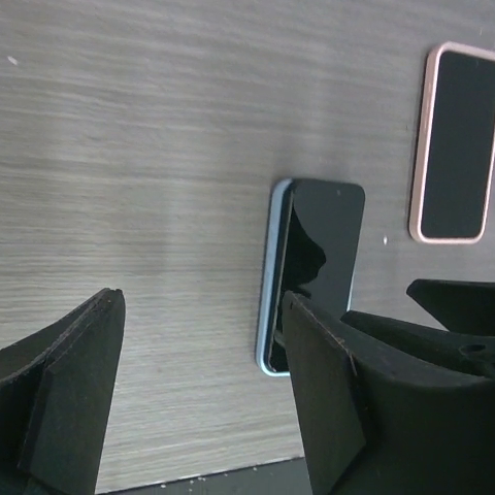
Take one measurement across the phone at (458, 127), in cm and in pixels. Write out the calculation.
True span ~ 16.8 cm
Edges: (445, 244), (468, 46)
Span in the image = sqrt((468 - 445)**2 + (244 - 46)**2) = 199 px
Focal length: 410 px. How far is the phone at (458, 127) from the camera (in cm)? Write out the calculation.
Distance from the camera = focal length * true span / span in the image = 410 * 16.8 / 199 = 34.6 cm
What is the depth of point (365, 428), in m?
0.071
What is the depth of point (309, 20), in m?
0.293
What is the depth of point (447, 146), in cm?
34.1
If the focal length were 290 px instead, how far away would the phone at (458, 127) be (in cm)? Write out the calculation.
Distance from the camera = focal length * true span / span in the image = 290 * 16.8 / 199 = 24.5 cm
